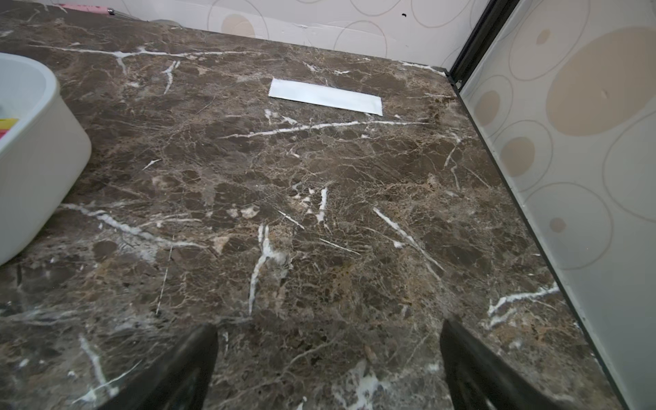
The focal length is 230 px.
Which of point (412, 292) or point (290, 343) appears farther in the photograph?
point (412, 292)

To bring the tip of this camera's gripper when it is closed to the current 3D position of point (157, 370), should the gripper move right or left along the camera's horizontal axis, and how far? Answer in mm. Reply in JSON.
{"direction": "left", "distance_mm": 51}

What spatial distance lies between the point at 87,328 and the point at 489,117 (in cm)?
55.6

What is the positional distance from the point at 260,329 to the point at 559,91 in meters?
0.44

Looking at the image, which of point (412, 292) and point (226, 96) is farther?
point (226, 96)

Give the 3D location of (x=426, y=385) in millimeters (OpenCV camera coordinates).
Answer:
(73, 123, 166)

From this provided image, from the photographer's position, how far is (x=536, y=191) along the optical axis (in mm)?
319

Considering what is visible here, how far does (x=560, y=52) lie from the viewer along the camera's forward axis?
1.002 ft

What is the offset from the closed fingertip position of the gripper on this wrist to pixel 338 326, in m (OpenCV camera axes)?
(0.008, 0.038, 0.082)

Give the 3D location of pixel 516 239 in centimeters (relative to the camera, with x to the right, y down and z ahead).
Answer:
(20.3, 3.6, 24.6)

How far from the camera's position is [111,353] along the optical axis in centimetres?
14.9

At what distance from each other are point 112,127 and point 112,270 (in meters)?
0.15

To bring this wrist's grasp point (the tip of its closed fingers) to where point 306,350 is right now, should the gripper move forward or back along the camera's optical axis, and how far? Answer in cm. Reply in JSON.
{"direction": "forward", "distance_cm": 7.1}

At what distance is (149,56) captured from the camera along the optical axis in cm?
31.1

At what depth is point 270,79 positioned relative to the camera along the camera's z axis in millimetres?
327

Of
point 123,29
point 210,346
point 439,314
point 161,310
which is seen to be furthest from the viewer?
point 123,29

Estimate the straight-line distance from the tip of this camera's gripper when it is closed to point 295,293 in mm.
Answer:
95

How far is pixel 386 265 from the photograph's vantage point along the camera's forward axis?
21.0cm

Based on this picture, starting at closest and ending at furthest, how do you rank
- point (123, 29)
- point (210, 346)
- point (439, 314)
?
point (210, 346)
point (439, 314)
point (123, 29)

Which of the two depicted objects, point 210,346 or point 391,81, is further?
point 391,81

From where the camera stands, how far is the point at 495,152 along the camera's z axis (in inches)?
15.17

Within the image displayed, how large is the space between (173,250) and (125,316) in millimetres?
49

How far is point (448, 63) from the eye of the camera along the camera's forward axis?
456 millimetres

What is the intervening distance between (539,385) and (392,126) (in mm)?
278

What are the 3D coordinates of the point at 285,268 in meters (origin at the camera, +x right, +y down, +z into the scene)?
(-0.035, 0.051, 0.194)

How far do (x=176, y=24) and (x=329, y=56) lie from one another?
262 mm

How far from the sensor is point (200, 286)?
0.18 metres
